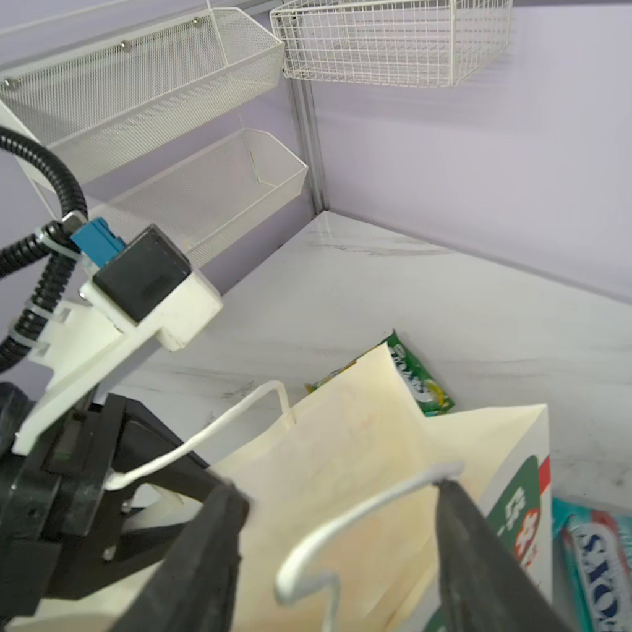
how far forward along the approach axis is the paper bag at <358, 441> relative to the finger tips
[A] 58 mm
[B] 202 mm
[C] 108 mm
C
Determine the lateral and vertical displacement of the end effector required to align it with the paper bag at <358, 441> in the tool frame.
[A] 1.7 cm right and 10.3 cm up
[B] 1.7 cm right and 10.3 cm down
B
